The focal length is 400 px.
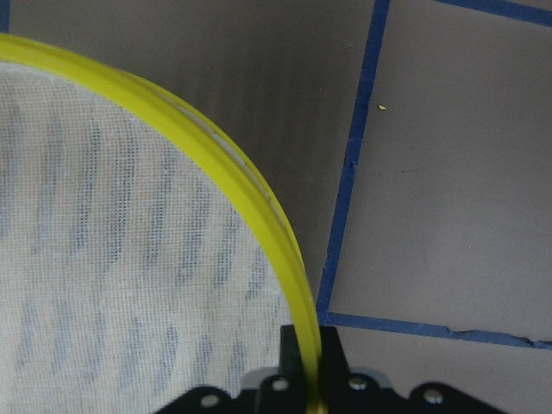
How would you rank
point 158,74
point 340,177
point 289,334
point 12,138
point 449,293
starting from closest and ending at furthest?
point 289,334 < point 12,138 < point 158,74 < point 340,177 < point 449,293

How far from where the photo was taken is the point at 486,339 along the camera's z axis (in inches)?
12.60

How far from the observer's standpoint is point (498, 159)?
29.0cm

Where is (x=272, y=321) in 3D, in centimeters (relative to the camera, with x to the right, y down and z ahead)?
(-0.2, 4.7, 16.6)

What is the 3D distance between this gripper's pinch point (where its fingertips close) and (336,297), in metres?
0.147

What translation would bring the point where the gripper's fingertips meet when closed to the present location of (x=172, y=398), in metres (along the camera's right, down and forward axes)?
(-0.060, 0.029, 0.023)

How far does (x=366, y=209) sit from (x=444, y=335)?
12.3 cm

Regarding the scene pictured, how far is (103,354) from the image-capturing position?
0.173 metres

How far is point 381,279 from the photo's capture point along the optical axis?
11.93 inches

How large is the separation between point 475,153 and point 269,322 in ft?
0.685

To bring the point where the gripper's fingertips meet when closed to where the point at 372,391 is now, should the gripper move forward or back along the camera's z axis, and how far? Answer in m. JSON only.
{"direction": "back", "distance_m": 0.050}

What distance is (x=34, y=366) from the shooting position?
176mm

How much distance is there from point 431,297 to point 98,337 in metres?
0.240

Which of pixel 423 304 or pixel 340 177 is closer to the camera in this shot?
pixel 340 177

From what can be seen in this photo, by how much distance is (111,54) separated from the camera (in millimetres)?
258

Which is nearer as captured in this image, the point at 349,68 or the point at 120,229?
the point at 120,229

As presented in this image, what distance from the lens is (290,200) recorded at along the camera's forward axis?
0.937 feet

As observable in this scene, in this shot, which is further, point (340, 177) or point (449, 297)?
point (449, 297)

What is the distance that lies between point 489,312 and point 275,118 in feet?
0.740

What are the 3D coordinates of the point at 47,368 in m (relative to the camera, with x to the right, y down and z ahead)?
(-0.101, 0.071, 0.176)

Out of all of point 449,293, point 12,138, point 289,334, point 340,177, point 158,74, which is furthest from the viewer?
point 449,293

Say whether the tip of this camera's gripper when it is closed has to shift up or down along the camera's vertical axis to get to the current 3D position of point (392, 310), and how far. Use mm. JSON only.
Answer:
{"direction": "down", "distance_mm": 21}

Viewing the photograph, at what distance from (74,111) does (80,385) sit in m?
0.120

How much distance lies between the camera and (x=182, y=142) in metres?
0.124

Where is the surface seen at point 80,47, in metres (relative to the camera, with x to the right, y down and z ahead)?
(-0.126, -0.103, 0.256)

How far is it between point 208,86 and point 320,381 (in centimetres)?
20.2

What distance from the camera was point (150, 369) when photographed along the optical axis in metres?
0.175
